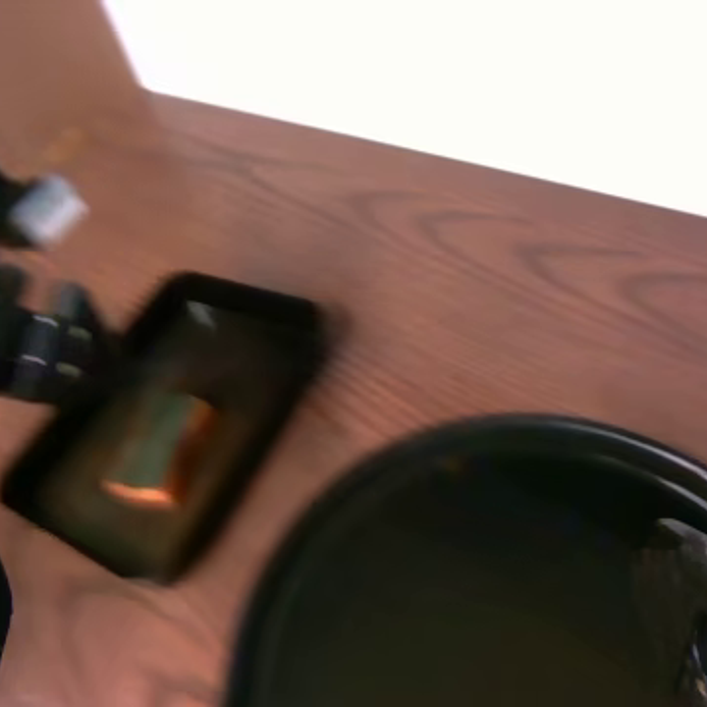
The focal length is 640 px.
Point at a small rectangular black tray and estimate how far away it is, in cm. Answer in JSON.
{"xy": [222, 334], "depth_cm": 61.7}
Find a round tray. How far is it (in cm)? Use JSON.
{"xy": [440, 598], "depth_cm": 40.9}
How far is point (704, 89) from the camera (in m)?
0.483
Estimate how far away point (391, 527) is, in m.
0.447
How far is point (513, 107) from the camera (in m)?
0.600
